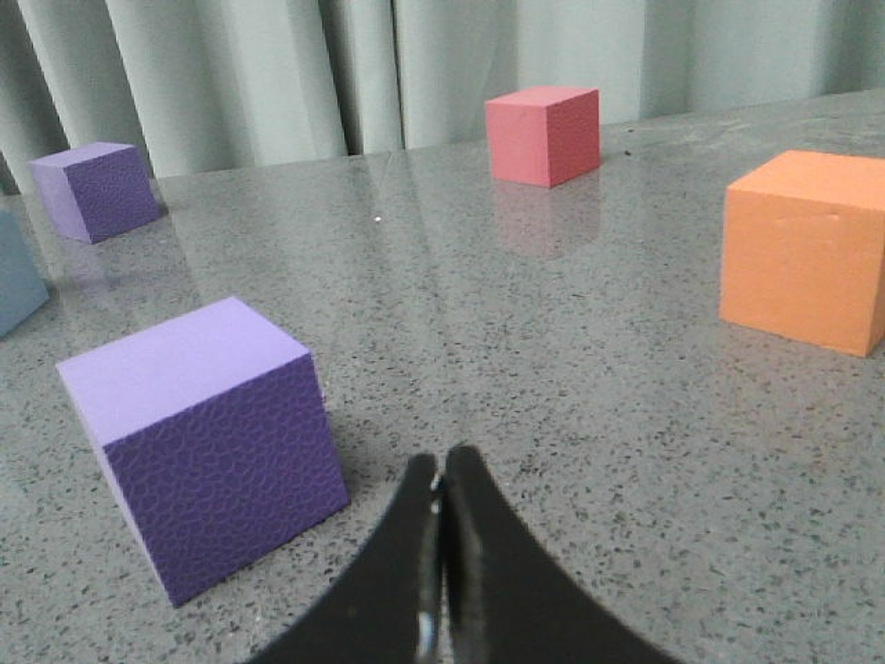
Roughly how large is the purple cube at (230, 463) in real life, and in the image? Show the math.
Real span ≈ 8.4 cm
Edges: (164, 322), (271, 551)
Span in the image = √((271 - 164)² + (551 - 322)²) = 253 px
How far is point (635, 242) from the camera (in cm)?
39.9
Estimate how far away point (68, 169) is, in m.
0.495
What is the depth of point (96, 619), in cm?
20.3
